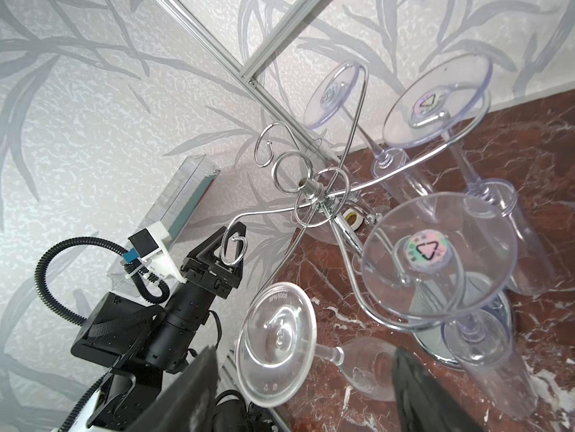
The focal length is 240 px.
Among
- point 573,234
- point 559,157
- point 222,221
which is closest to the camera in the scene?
point 573,234

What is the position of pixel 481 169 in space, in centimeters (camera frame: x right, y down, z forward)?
(37.2, -8.4, 44.5)

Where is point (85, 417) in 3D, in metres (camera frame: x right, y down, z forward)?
(-0.262, 0.245, 0.329)

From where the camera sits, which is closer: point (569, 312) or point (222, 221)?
point (569, 312)

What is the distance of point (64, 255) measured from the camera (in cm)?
58.9

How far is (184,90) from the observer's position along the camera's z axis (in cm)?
72.0

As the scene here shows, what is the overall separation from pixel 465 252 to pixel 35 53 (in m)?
0.850

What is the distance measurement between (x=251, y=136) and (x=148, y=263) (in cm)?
58.1

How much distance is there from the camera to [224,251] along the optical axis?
354mm

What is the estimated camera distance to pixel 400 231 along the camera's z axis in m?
0.136

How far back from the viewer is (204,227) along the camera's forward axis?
755mm

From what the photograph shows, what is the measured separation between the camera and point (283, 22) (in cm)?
56.9

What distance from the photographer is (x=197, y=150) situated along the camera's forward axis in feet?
2.432

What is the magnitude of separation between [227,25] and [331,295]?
72.5 cm

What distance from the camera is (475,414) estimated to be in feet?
0.977

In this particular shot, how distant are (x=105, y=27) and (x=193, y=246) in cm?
55.8

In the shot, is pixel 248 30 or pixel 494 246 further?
pixel 248 30
